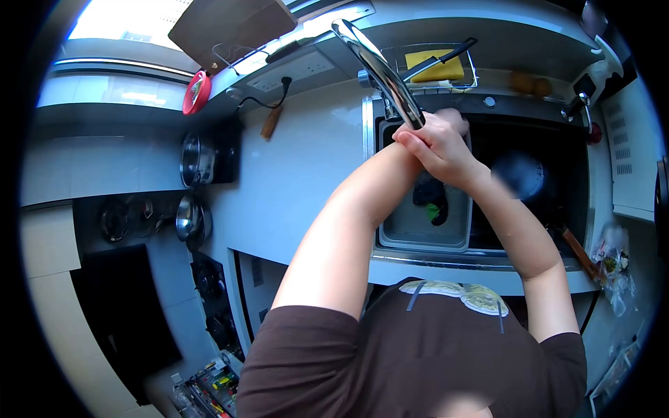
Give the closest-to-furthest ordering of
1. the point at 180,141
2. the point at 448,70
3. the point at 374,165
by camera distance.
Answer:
1. the point at 374,165
2. the point at 448,70
3. the point at 180,141

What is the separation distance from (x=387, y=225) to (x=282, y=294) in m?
0.497

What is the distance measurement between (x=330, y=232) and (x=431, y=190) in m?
0.455

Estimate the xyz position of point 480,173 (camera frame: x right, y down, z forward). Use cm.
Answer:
(17.5, -4.8, 23.6)

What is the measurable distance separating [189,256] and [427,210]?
148.4cm

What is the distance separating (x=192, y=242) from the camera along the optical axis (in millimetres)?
920

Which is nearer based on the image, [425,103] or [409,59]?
[409,59]

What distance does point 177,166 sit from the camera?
2.552ft

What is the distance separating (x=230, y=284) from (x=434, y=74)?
1174 mm

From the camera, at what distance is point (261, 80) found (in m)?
0.510

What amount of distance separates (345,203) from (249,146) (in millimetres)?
708

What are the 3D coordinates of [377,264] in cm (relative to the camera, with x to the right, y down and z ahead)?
(8.3, 13.5, 53.1)

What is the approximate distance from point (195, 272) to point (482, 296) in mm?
1448

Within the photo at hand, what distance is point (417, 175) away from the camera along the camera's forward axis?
0.947 feet

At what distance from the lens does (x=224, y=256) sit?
93.5 cm

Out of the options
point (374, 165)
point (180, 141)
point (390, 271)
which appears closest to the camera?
point (374, 165)

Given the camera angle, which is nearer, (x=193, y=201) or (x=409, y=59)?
(x=409, y=59)

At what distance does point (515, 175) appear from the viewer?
529mm

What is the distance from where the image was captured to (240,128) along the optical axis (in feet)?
2.510

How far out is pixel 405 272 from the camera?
47.9cm

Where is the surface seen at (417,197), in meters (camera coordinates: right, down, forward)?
(0.211, -0.039, 0.607)

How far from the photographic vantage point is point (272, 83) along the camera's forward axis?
0.539 meters

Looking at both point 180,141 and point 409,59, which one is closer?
point 409,59
